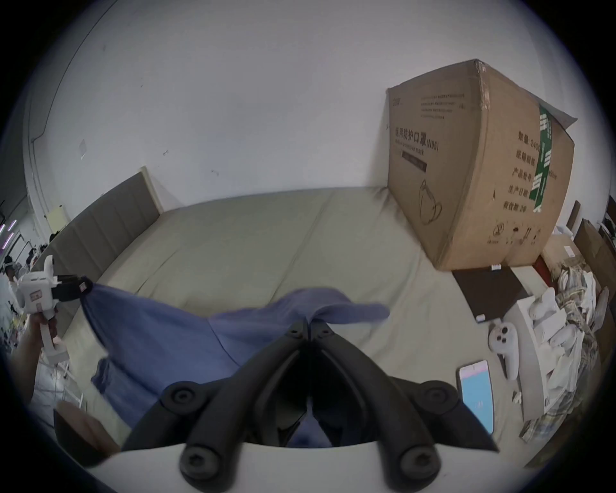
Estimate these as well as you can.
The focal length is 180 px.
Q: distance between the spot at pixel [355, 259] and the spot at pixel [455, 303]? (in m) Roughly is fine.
0.28m.
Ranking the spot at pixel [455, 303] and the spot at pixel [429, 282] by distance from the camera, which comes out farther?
The spot at pixel [429, 282].
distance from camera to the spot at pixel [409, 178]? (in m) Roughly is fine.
0.56m.
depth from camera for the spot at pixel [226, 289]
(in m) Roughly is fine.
0.43m.
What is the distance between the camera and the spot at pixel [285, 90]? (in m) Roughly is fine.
0.62m.
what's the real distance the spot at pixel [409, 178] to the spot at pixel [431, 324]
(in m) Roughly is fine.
0.50m.
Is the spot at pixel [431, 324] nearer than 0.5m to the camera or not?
Yes.
